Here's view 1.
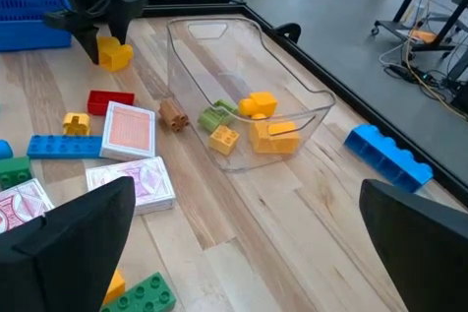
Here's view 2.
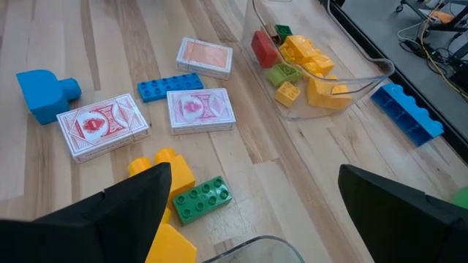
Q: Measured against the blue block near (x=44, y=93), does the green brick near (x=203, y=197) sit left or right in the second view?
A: right
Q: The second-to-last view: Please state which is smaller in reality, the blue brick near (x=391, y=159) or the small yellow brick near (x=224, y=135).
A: the small yellow brick
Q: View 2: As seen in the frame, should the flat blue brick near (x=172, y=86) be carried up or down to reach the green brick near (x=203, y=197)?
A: down
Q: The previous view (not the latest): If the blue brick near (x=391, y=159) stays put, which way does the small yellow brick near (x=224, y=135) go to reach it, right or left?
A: right
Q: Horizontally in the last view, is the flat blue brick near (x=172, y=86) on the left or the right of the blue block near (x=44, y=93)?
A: right
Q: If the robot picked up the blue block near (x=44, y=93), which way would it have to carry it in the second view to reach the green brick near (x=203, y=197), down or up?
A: down
